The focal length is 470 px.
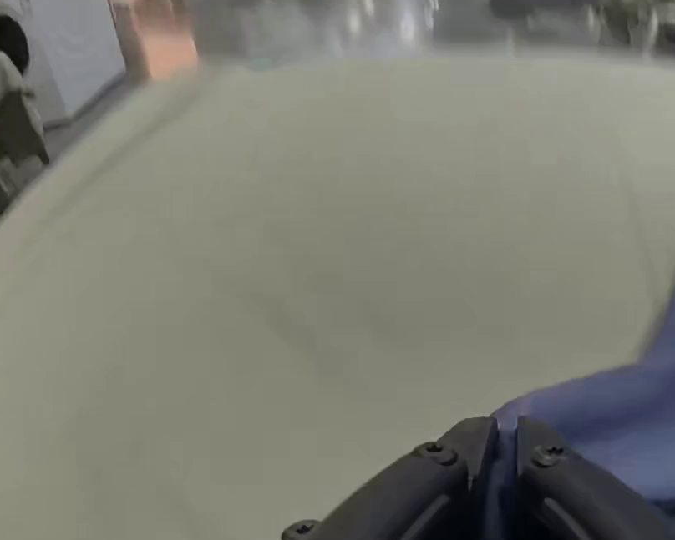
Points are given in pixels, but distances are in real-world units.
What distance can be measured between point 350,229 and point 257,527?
0.269 metres

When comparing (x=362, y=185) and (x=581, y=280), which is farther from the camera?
(x=362, y=185)

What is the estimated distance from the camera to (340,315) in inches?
14.93

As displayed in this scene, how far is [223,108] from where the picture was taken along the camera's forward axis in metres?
0.683

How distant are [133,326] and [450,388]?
0.282m

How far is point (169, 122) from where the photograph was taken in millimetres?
685

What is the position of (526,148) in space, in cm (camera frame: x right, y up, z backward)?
(20.9, 13.8, -49.1)

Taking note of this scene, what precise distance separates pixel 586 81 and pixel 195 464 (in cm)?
67.5

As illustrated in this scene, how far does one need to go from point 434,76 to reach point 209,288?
1.491 ft

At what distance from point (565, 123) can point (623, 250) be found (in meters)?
0.233

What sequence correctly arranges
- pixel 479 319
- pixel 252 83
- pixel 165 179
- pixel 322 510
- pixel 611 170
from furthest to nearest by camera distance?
pixel 252 83
pixel 165 179
pixel 611 170
pixel 479 319
pixel 322 510

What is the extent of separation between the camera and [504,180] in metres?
0.455

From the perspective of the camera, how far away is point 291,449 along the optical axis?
311 millimetres

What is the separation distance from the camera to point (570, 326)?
324 mm

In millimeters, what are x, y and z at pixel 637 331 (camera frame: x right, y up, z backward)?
(220, -52, -304)

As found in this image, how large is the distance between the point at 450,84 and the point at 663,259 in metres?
0.406

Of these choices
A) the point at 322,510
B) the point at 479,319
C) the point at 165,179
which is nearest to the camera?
the point at 322,510

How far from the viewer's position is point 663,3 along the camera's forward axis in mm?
990

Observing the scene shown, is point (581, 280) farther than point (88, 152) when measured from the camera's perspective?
No

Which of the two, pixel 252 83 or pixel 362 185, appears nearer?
pixel 362 185

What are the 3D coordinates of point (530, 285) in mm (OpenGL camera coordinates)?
(153, -15, -359)

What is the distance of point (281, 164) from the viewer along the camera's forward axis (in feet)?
1.786

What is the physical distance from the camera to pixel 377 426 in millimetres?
308
